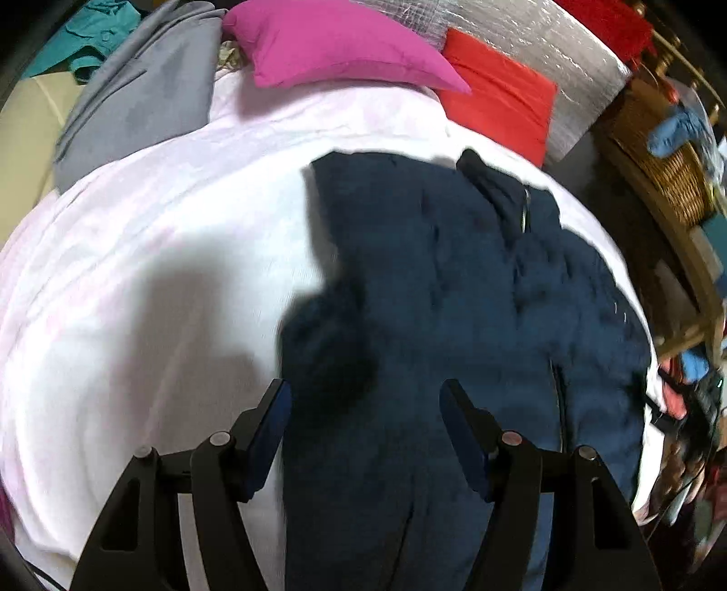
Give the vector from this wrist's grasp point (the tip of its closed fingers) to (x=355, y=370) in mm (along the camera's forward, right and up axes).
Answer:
(37, -4, -1)

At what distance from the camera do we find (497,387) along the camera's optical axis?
0.196m

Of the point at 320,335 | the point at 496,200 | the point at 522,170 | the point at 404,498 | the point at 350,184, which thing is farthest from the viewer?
the point at 522,170

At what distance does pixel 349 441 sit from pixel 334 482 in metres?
0.026

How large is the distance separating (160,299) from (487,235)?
0.254 meters

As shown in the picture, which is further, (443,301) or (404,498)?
(443,301)

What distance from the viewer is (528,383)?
20.9cm

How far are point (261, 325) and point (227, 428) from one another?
0.072 metres

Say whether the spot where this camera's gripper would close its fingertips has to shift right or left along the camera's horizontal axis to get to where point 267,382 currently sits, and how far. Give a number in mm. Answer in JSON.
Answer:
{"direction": "left", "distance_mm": 59}

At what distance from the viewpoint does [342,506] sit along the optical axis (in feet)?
0.420

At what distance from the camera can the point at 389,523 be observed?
0.415 feet

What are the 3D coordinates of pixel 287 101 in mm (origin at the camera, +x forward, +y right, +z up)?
(341, -121, 335)

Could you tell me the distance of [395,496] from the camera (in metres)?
0.136

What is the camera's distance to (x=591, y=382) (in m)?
0.228

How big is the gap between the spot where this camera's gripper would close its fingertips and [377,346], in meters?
0.051

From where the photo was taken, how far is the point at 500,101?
0.536 m

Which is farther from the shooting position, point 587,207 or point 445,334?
point 587,207

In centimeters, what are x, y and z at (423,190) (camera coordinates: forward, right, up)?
(22.2, 5.2, 10.5)

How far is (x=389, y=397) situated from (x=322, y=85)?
0.465 m

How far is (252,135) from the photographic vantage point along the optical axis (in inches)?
11.67

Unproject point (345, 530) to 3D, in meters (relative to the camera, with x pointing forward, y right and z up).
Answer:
(0.121, -0.010, -0.122)

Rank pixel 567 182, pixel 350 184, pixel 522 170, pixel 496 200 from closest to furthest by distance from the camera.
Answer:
pixel 350 184, pixel 496 200, pixel 522 170, pixel 567 182

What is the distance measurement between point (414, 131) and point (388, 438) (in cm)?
45.8

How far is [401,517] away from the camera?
0.129 m

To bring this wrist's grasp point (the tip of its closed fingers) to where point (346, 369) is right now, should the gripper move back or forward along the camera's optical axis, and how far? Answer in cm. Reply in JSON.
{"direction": "forward", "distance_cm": 3.6}

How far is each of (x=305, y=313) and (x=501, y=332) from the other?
0.436 feet

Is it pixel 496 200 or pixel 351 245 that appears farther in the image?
pixel 496 200
